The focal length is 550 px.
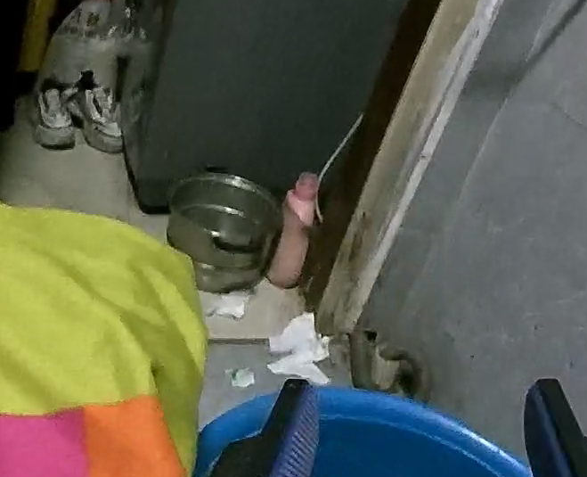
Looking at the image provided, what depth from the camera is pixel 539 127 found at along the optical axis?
0.71 m

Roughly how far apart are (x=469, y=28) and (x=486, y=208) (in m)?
0.28

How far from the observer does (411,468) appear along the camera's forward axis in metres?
0.36

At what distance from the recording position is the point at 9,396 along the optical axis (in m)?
0.16

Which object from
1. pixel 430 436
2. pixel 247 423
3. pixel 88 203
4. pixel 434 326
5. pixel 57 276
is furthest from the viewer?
pixel 88 203

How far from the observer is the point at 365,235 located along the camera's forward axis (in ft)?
2.98

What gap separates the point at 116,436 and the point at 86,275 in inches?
3.36

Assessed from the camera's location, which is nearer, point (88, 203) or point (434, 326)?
point (434, 326)

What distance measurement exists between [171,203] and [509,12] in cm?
70.7

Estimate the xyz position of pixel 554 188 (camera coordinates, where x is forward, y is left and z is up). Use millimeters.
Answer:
(676, -349, 70)

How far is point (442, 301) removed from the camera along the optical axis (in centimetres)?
88.7

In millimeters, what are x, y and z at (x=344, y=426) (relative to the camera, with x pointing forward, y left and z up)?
(353, -31, -126)

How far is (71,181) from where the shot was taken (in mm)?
1202

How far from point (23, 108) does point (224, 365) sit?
0.99 m

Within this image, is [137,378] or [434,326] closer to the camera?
[137,378]

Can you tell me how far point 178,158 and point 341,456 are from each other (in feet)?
2.76

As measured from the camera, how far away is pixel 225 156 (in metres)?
1.13

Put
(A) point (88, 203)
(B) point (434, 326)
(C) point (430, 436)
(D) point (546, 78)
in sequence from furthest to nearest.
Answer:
(A) point (88, 203)
(B) point (434, 326)
(D) point (546, 78)
(C) point (430, 436)

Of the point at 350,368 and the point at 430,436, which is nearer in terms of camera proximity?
the point at 430,436

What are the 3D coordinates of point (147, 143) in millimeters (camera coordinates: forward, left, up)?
(1060, 298, 188)

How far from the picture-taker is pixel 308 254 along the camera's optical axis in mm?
1056

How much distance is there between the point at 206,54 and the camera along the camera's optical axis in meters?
0.99

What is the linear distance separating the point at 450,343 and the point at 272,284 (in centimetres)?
38.2
